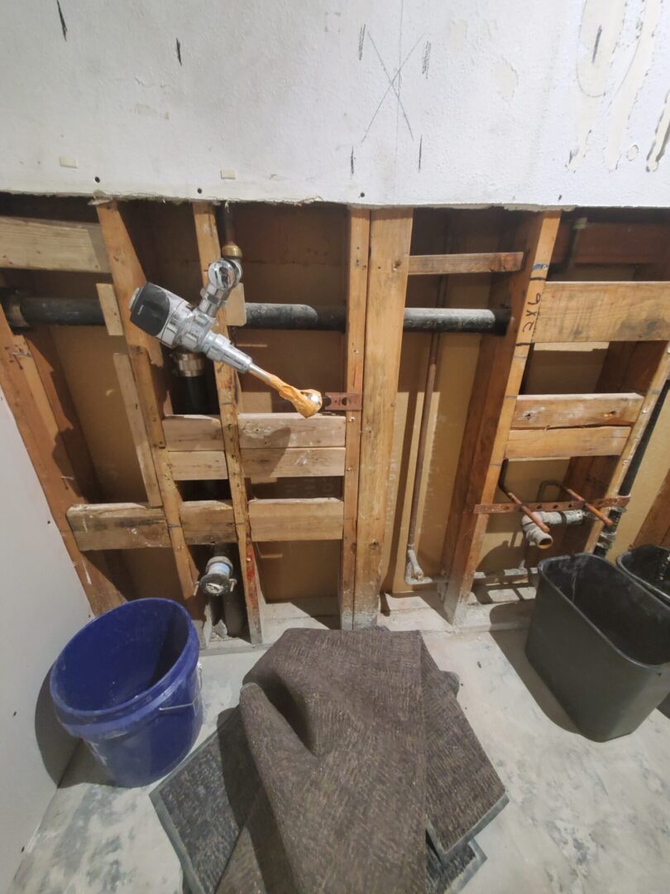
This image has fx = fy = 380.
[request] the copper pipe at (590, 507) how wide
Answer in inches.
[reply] I'd say 0.7 inches.
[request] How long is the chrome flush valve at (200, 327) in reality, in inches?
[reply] close to 14.9 inches
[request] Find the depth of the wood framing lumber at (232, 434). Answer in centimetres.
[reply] 85.1 centimetres from the camera.
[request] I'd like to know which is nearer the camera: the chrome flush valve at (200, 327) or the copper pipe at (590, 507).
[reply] The chrome flush valve is nearer the lens.
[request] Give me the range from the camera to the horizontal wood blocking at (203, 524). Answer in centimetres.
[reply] Close to 93.4 centimetres.
